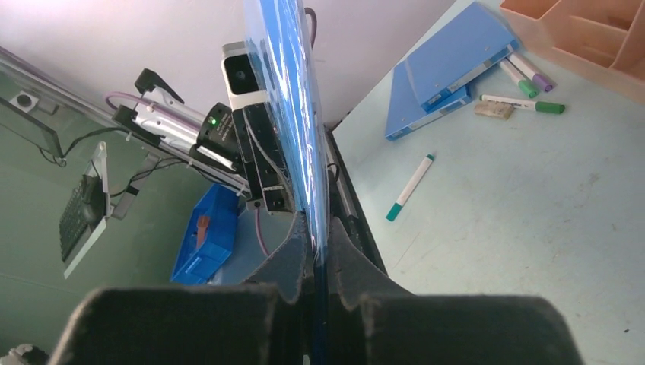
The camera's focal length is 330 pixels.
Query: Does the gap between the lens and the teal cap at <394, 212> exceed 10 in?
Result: yep
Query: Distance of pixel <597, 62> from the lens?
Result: 13.8 in
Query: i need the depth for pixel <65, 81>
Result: 28.9 in
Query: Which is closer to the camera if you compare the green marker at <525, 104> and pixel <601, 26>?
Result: pixel <601, 26>
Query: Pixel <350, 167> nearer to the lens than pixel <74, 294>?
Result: yep
